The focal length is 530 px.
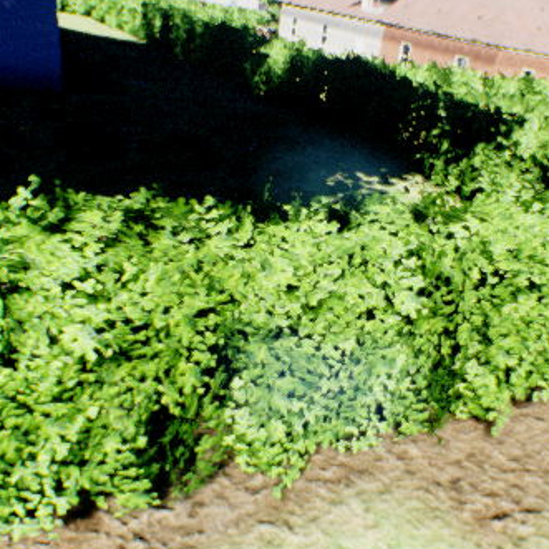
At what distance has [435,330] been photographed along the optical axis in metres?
4.77

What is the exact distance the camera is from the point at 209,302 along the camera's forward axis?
369 cm

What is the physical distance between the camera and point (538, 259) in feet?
15.5

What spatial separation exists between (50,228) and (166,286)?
0.98 meters

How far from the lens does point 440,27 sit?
30.0 metres

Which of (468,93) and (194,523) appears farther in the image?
(468,93)

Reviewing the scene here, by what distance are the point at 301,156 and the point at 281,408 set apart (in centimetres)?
1135

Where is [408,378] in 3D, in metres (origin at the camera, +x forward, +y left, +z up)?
(4.90, -1.29, -0.98)

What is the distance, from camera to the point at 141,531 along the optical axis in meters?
4.31

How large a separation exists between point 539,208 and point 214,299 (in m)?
4.24

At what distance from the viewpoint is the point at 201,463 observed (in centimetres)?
411

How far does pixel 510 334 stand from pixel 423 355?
1273mm

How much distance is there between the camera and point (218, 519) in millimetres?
4443

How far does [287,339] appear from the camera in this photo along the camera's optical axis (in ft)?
13.9

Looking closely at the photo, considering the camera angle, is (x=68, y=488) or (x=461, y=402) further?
(x=461, y=402)

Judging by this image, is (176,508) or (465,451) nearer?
(176,508)

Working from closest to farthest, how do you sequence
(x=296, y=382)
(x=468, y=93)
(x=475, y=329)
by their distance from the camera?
(x=296, y=382)
(x=475, y=329)
(x=468, y=93)

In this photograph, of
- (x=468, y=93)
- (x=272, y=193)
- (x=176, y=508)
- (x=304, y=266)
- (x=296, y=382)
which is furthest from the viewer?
(x=468, y=93)

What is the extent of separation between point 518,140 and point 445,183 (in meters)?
2.39

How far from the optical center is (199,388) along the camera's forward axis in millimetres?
3985

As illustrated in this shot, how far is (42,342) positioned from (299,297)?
166 centimetres

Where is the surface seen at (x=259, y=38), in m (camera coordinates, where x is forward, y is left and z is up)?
(22.34, 0.51, 9.90)

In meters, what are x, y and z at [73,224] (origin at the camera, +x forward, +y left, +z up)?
(4.03, 1.43, 0.36)
